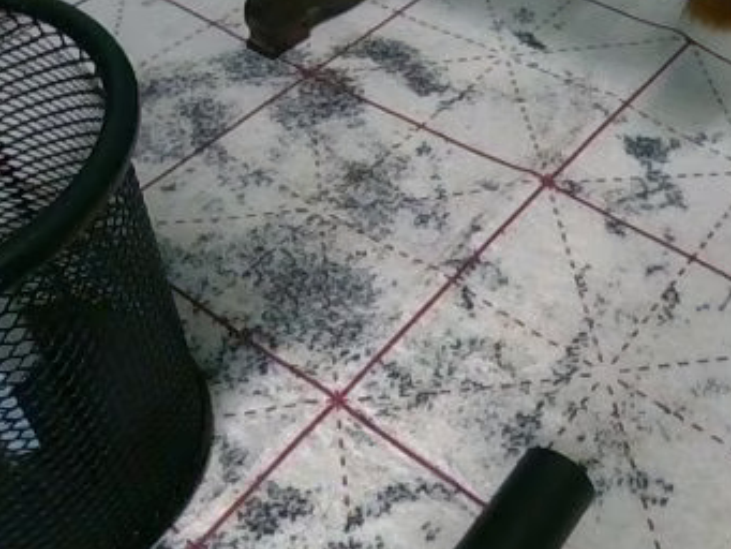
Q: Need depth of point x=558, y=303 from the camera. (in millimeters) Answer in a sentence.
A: Point x=558, y=303 is at a depth of 232 mm.
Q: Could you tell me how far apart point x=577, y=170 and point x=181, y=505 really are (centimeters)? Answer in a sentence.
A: Point x=577, y=170 and point x=181, y=505 are 15.7 cm apart.
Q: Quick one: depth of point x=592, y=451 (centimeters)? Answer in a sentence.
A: In camera coordinates, point x=592, y=451 has a depth of 20.1 cm.
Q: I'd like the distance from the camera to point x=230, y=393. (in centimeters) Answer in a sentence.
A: From where the picture was taken, point x=230, y=393 is about 21.6 cm away.
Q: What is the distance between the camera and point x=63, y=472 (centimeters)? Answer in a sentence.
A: Relative to the camera, point x=63, y=472 sits at a depth of 15.7 cm.
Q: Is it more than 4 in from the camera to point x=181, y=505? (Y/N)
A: Y
